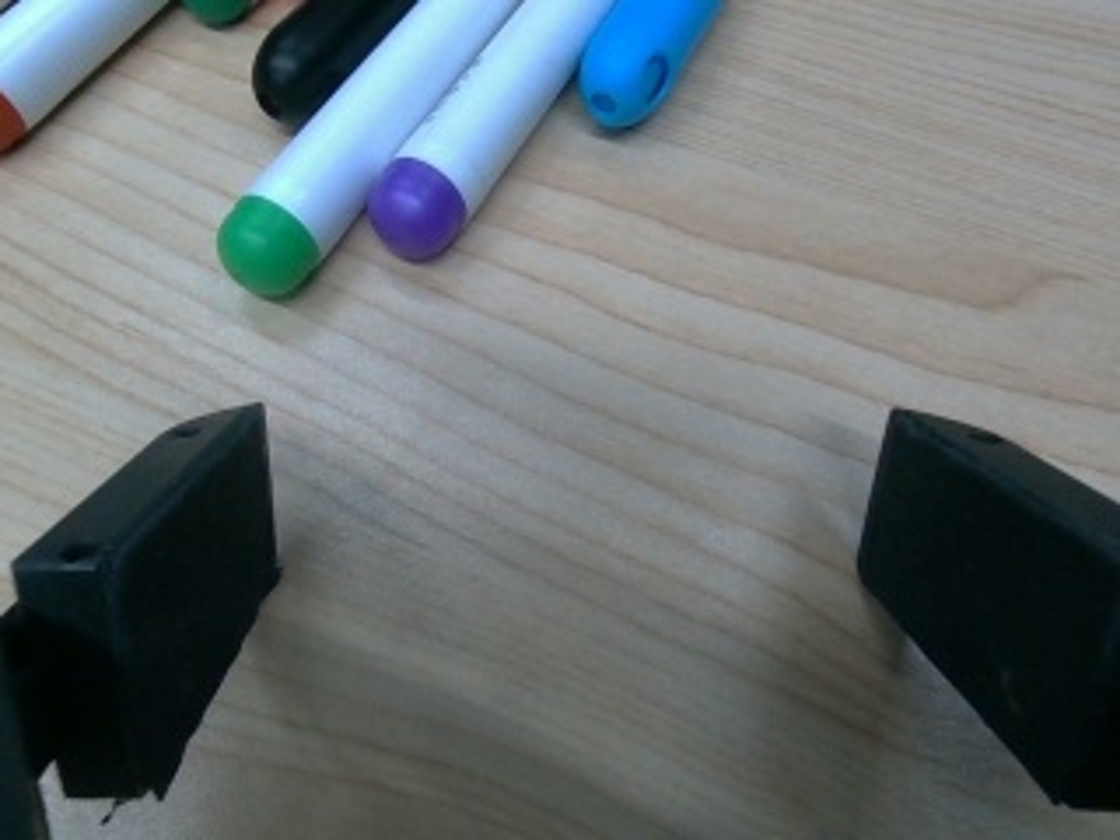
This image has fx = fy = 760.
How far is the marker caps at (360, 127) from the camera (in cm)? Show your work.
Actual size ~ 1.4 cm
Edge pixels: (329, 101), (394, 155)
Size in the image = sqrt((394 - 329)**2 + (155 - 101)**2) = 85 px
Depth = focal length * actual size / size in the image = 760 * 1.4 / 85 = 12.5 cm
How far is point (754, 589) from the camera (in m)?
0.10
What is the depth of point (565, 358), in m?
0.12
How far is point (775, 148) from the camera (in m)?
0.14
